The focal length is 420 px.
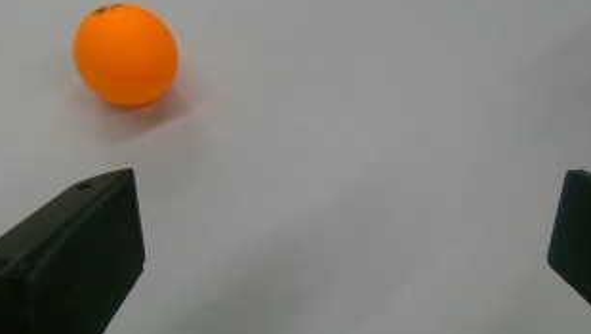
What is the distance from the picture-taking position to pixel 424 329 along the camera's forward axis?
148 mm

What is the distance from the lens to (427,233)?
0.170 m

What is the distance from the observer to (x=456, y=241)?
0.170m

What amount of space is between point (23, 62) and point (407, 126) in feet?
0.592

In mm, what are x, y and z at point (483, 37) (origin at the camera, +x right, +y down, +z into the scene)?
(115, -79, 252)

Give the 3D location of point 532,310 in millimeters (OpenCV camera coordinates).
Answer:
(93, 56, 158)

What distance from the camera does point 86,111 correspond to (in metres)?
0.180

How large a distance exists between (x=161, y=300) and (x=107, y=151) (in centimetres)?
6.7

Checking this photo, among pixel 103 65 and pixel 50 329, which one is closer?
pixel 50 329

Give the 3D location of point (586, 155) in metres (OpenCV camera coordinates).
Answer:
(0.150, -0.006, 0.210)

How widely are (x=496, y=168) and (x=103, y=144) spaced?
0.177 m

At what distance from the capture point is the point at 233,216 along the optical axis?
16.2 centimetres

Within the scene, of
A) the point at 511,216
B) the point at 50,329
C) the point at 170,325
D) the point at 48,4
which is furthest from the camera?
the point at 48,4

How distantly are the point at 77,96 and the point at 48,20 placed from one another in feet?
0.176

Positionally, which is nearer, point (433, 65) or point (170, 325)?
point (170, 325)

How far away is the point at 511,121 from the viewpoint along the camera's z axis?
216mm

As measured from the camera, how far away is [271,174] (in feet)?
0.576

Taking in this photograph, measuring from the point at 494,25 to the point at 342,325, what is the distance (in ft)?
0.705

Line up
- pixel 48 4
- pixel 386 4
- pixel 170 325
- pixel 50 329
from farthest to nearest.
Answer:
pixel 386 4 → pixel 48 4 → pixel 170 325 → pixel 50 329

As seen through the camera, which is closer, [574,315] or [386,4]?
[574,315]

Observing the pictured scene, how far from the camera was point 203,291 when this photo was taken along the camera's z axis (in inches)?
5.69

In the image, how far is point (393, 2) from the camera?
25.6 centimetres

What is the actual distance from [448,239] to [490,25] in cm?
16.0
